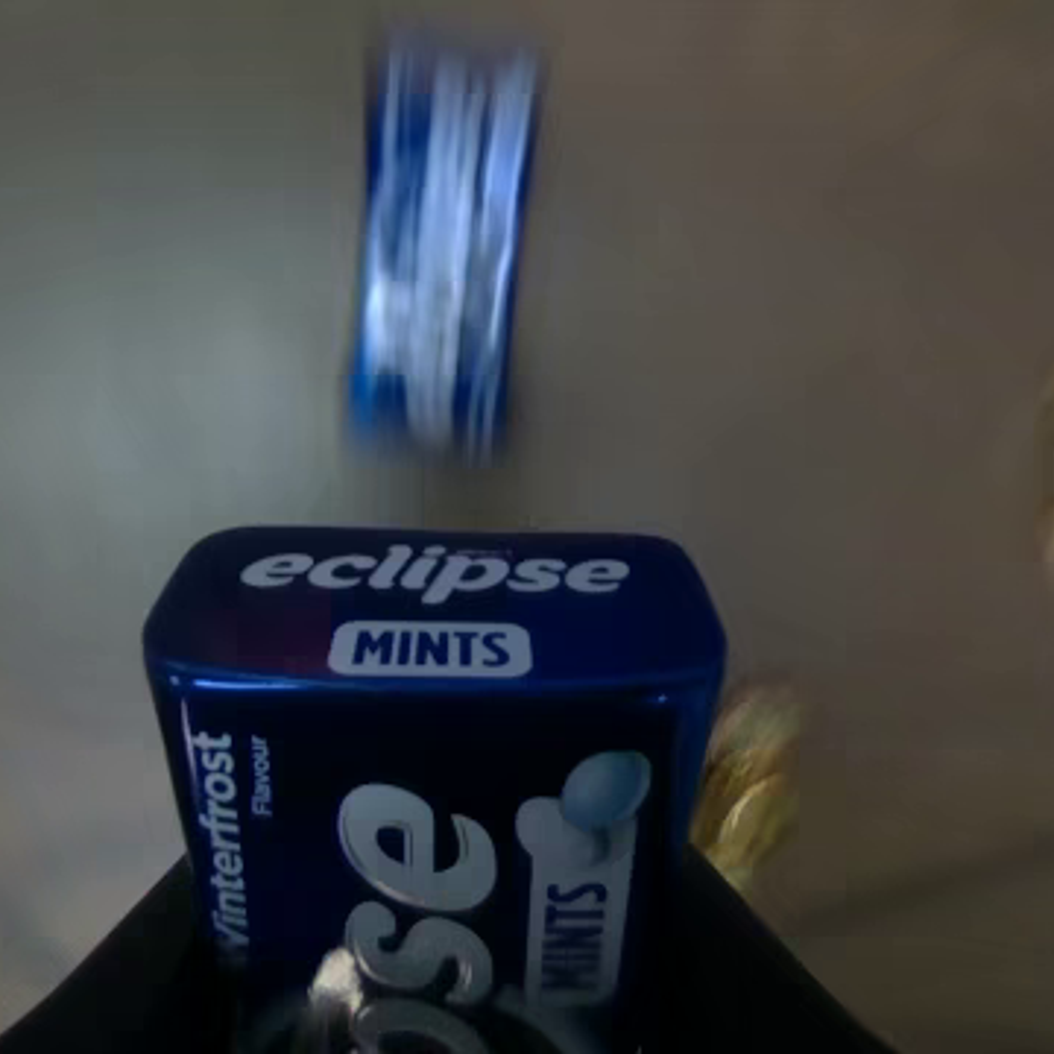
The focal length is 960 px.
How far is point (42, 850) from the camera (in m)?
0.246
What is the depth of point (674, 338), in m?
0.246
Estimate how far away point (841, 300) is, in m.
0.248
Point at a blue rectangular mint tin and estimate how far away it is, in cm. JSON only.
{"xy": [437, 736], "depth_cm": 6.1}
